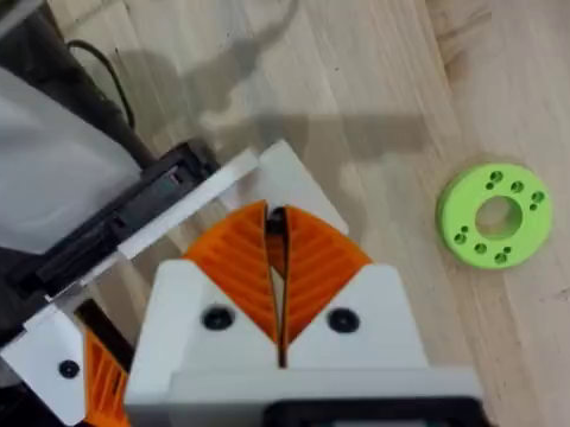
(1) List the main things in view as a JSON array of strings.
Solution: ["green ring-shaped disc", "orange and white gripper", "second orange and white gripper part", "black cable", "black equipment", "wooden surface"]
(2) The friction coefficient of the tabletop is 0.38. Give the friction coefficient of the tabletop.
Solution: 0.38
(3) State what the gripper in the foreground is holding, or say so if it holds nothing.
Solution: nothing visible
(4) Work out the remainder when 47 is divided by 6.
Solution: The remainder when 47 is divided by 6 is 5.
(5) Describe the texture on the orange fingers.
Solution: slanted parallel ridges
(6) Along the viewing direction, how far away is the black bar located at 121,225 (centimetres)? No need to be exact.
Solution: Maybe 18 cm.
